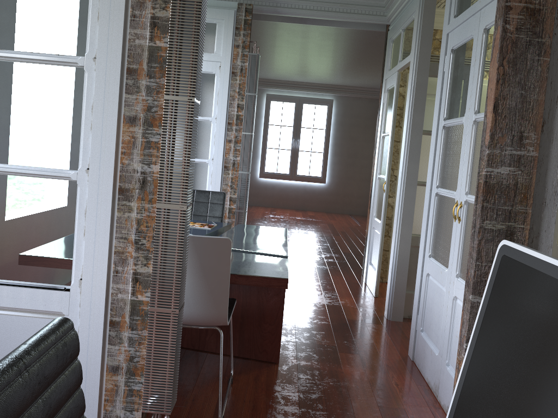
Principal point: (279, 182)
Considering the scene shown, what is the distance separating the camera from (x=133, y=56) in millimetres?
1780

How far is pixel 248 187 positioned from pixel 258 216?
15.8 ft

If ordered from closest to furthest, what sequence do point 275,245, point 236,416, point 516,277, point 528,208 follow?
1. point 516,277
2. point 528,208
3. point 236,416
4. point 275,245

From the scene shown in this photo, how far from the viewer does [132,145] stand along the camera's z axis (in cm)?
180

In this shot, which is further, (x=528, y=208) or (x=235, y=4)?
(x=235, y=4)

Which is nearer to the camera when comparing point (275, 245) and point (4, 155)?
point (4, 155)

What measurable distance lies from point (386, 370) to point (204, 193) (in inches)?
86.6

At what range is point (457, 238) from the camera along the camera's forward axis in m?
2.65

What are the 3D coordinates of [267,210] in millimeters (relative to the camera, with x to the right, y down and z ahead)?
(-252, 640, 10900)

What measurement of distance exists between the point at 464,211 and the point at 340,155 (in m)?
8.89

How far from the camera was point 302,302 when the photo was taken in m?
4.32

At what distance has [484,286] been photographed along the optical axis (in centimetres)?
172

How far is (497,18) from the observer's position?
5.59 feet

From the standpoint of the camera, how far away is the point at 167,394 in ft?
6.00

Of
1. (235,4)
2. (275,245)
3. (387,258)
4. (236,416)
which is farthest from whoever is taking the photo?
(387,258)

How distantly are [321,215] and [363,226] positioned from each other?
1.46 metres

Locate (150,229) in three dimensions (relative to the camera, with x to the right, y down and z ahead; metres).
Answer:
(-0.48, 0.18, 1.82)

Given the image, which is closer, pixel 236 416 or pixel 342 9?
pixel 236 416

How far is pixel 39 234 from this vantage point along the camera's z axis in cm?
186

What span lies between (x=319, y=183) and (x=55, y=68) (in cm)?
985

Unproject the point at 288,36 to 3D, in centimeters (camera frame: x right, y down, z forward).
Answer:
(14, -210, 694)

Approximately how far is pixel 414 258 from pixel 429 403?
158cm

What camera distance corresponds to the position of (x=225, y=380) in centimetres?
275
